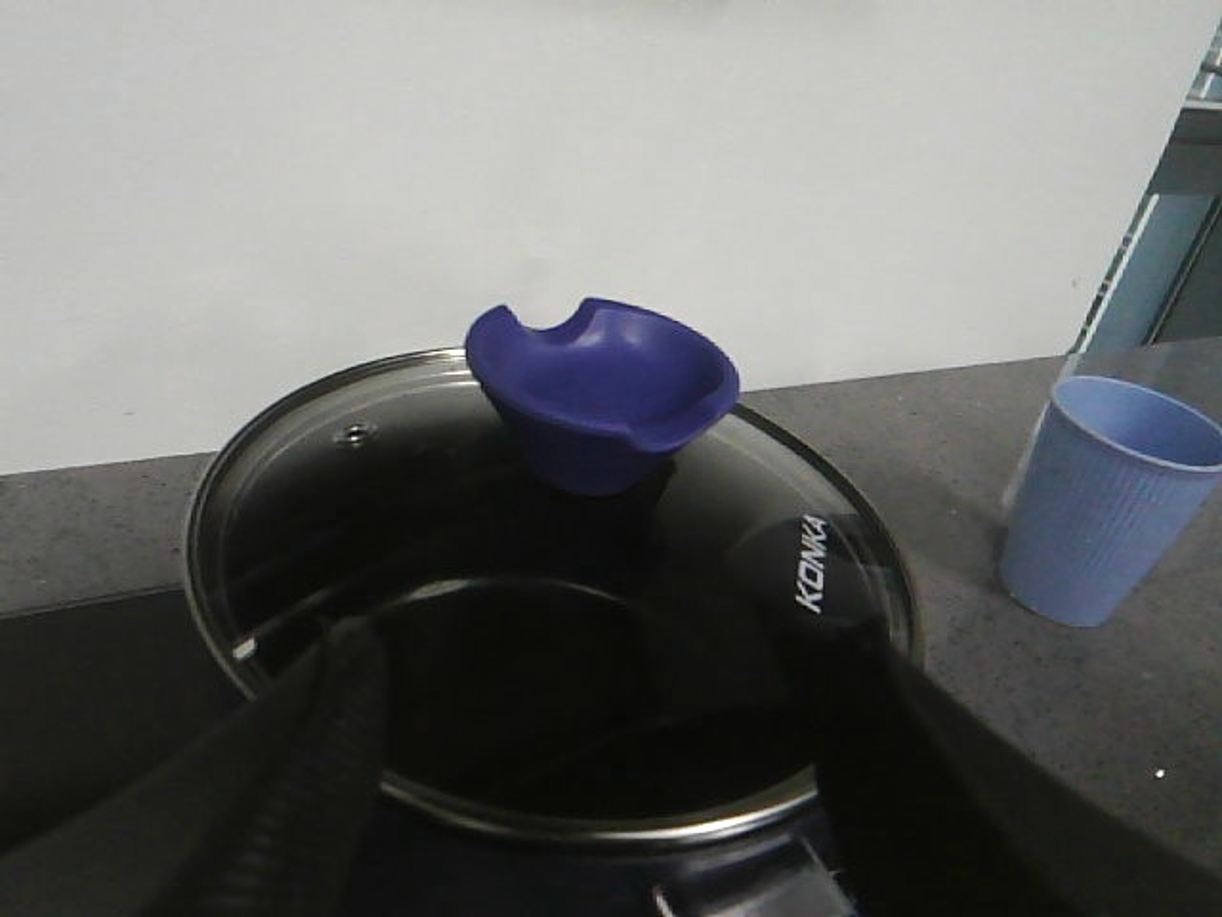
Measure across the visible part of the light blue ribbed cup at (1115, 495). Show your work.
True size ~ 12.4 cm
Edges: (1071, 626), (1151, 391)
Size in the image = sqrt((1151 - 1071)**2 + (626 - 391)**2) = 248 px
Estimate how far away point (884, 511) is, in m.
0.523
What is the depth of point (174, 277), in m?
0.415
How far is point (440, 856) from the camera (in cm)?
16.3
